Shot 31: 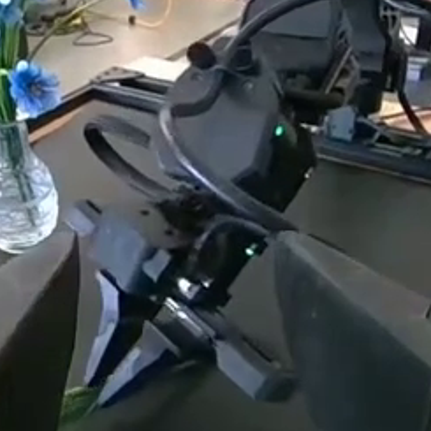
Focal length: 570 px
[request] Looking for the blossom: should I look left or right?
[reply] Left.
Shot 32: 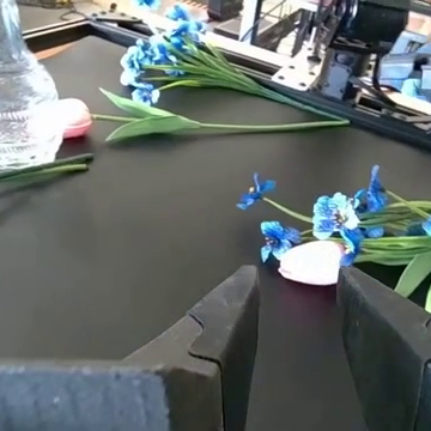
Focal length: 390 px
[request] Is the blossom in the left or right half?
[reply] Right.
